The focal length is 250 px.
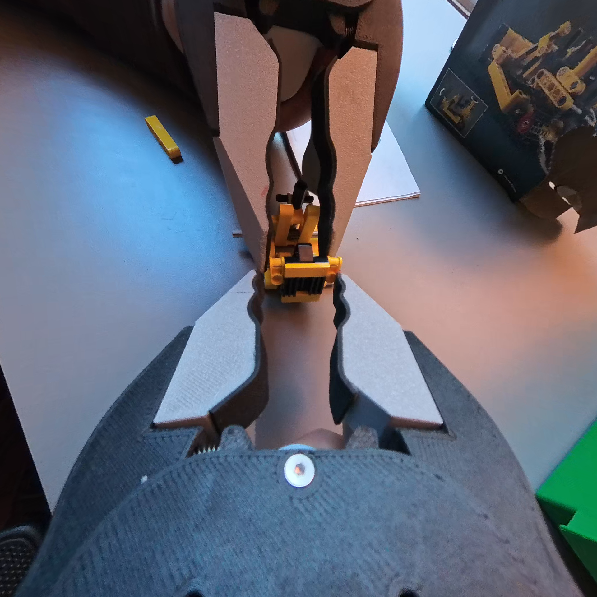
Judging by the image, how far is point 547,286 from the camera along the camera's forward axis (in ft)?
0.70

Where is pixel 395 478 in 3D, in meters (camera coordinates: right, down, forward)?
(0.019, 0.035, 0.049)

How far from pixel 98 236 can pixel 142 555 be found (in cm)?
17.6

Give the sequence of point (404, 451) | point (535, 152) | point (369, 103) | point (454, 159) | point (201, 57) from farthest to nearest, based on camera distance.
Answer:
point (454, 159), point (535, 152), point (369, 103), point (201, 57), point (404, 451)

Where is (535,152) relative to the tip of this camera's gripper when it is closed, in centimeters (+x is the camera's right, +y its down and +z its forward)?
(19.7, -10.6, 5.4)

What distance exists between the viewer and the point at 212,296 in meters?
0.16

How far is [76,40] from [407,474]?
0.36m

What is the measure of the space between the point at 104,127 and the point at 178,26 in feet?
0.46

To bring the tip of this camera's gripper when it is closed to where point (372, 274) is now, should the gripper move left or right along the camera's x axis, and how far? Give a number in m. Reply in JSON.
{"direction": "right", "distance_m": 0.055}

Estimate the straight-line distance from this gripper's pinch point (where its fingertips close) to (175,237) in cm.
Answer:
8.8

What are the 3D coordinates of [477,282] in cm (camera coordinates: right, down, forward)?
(14.4, -1.3, 20.2)

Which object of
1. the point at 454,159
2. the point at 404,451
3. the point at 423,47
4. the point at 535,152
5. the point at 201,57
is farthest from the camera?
the point at 423,47

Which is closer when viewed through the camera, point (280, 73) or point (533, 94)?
point (280, 73)

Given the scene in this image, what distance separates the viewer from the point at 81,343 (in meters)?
0.14

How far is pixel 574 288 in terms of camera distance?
219 millimetres

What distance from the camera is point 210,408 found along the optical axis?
0.07 meters

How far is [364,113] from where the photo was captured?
12.0 centimetres

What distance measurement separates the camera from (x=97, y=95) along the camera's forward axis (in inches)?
7.65

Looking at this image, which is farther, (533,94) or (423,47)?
(423,47)

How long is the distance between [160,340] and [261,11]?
0.16 meters

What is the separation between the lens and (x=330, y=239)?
0.14 meters

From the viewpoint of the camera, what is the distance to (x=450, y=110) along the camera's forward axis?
0.811ft

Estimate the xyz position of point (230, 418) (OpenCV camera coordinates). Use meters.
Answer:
(-0.018, 0.032, 0.066)

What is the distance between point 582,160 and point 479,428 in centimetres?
24.6

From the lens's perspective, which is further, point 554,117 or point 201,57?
point 554,117

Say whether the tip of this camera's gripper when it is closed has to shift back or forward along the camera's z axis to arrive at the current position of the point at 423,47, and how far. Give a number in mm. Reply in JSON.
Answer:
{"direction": "forward", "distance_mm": 151}

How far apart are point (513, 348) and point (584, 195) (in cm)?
16.2
